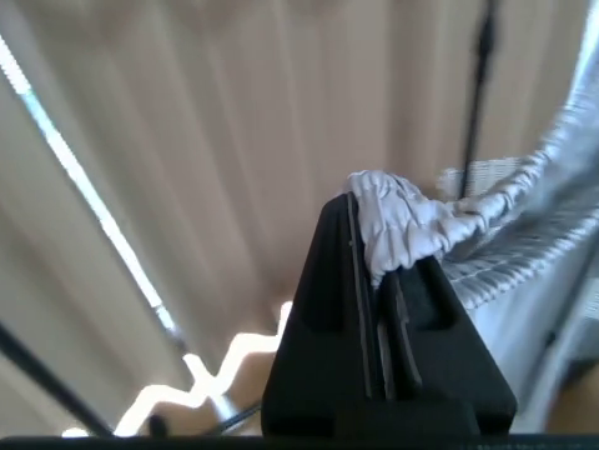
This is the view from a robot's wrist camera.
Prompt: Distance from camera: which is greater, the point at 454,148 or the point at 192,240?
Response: That's the point at 454,148.

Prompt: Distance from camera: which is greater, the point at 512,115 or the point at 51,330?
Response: That's the point at 512,115.

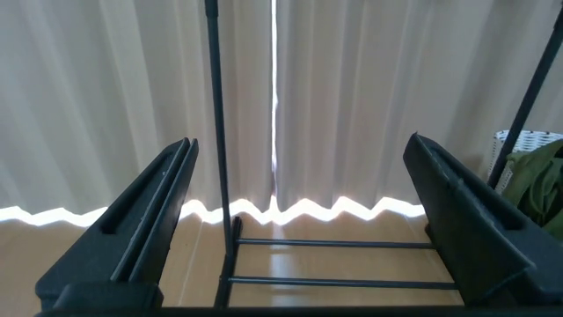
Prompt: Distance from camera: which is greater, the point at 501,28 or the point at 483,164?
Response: That's the point at 483,164.

